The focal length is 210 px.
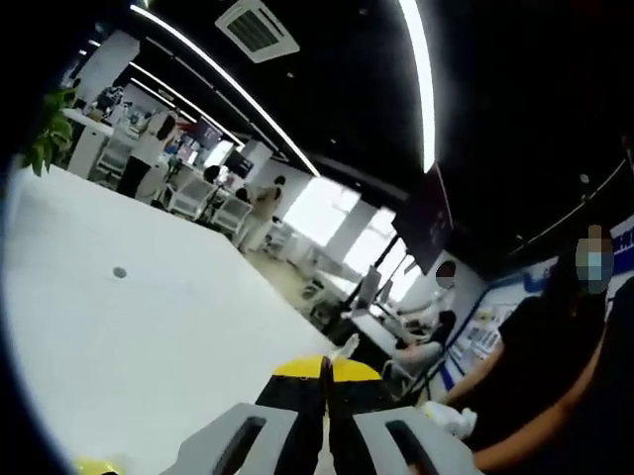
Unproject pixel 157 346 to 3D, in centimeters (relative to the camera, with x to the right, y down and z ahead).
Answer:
(-30.3, 15.6, 25.5)

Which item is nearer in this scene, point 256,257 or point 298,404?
point 298,404

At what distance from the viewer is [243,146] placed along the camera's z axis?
5300 millimetres

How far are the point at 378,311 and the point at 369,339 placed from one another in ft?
3.62

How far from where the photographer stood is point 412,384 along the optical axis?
1384 millimetres

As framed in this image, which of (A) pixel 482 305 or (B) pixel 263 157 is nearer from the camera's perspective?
(A) pixel 482 305

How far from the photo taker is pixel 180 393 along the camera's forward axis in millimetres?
215

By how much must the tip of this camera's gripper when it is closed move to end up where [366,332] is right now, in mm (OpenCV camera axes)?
(161, 259, 702)

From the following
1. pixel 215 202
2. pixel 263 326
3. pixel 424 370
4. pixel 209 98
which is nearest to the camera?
pixel 263 326

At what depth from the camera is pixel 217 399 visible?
25.9 centimetres

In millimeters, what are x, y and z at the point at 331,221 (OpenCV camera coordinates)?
(84, -934, 5184)

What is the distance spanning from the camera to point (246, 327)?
0.53 meters

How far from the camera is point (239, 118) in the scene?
448.2cm

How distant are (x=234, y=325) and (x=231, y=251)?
23.62 inches

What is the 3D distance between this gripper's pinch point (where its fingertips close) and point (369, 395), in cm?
6.1

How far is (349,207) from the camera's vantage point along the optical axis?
16.819ft

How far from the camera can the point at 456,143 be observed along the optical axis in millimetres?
1852

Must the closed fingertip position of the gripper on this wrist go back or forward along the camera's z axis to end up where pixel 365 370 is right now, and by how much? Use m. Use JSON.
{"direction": "back", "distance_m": 0.038}

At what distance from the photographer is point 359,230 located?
4951 millimetres

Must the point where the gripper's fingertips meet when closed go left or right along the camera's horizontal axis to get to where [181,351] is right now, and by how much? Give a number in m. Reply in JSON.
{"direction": "left", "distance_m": 0.271}

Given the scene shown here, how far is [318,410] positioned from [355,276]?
15.369ft

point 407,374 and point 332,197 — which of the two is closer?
point 407,374

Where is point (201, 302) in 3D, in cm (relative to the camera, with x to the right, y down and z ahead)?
(-33.5, 11.6, 47.7)

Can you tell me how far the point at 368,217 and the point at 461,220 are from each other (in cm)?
228.6

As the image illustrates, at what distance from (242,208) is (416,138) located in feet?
9.03

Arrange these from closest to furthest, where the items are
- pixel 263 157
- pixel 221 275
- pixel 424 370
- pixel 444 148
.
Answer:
pixel 221 275
pixel 424 370
pixel 444 148
pixel 263 157

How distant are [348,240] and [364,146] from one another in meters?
2.28
